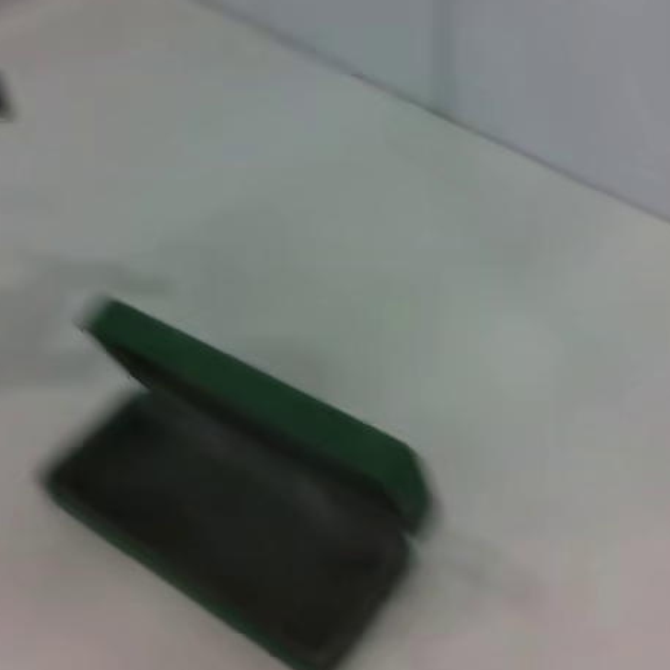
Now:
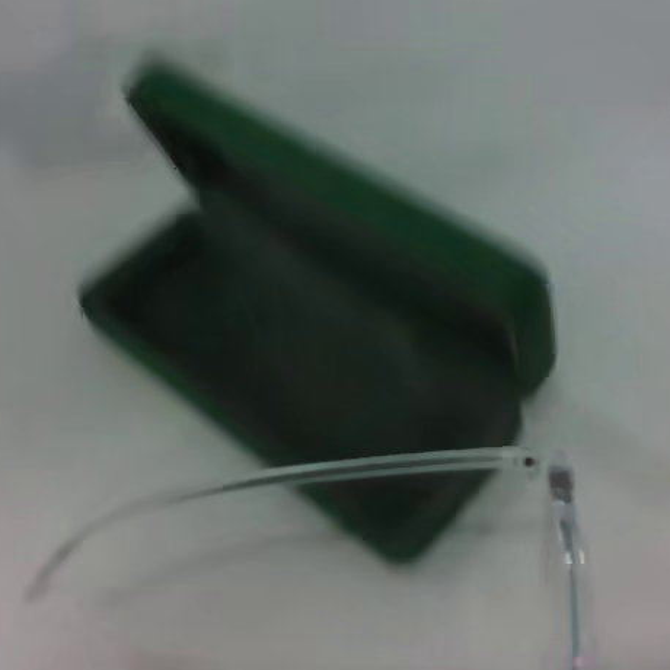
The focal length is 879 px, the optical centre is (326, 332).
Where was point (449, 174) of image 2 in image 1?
[376, 358]
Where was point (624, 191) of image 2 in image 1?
[518, 367]
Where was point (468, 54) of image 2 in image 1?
[385, 250]
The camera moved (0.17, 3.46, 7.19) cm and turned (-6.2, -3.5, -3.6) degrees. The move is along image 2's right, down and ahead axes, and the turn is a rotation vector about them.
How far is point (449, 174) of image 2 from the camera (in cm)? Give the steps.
Same point in image 1: (376, 358)
Lens distortion: small
With the camera's turn undone = (376, 358) rotated by (6.2, 3.5, 3.6) degrees = (432, 267)
Parallax in y = 267 - 174 = 93 px
Pixels from centre = 267 - 332 = -65 px
Depth = (focal length · move down - pixels from centre · move ahead) / parallax = (879 · 3.46 - (-65) · 7.19) / 93 = (3041.34 - (-467.35)) / 93 = 3508.69 / 93 = 37.7 cm
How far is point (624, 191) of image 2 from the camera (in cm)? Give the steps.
Same point in image 1: (518, 367)
Lens distortion: small
With the camera's turn undone = (518, 367) rotated by (6.2, 3.5, 3.6) degrees = (576, 286)
Parallax in y = 286 - 191 = 95 px
Pixels from centre = 286 - 332 = -46 px
Depth = (focal length · move down - pixels from centre · move ahead) / parallax = (879 · 3.46 - (-46) · 7.19) / 95 = (3041.34 - (-330.74)) / 95 = 3372.08 / 95 = 35.5 cm
